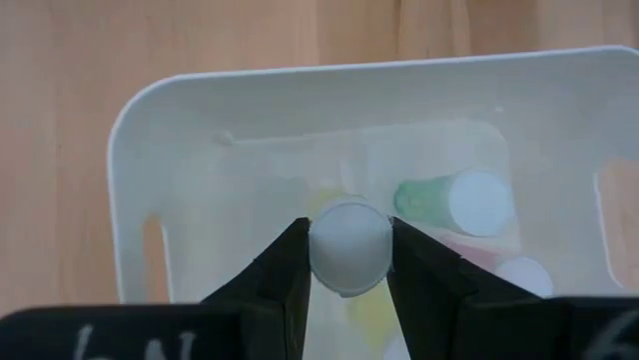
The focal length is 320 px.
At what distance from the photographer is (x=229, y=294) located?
0.197ft

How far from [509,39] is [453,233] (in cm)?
13.0

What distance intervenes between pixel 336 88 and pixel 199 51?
96 mm

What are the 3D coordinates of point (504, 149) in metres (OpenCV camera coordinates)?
(0.111, -0.017, 0.190)

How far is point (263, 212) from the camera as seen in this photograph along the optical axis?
0.568ft

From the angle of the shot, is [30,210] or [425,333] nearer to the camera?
[425,333]

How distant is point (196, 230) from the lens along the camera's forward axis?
16.9cm

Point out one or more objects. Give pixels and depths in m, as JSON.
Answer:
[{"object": "green bottle", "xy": [444, 201], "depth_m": 0.129}]

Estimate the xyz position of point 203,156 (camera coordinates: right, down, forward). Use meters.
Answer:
(-0.060, -0.011, 0.170)

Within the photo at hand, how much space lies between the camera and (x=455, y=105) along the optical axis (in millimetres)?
176

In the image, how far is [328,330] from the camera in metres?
0.17

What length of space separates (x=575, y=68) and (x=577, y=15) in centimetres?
12.0

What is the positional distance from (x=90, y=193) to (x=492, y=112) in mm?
224

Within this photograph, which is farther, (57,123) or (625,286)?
(625,286)

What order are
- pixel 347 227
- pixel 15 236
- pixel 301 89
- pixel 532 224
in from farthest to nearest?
pixel 532 224, pixel 15 236, pixel 301 89, pixel 347 227

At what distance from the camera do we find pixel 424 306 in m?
0.07

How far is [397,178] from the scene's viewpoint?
0.601 feet

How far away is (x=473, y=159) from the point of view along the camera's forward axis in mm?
189
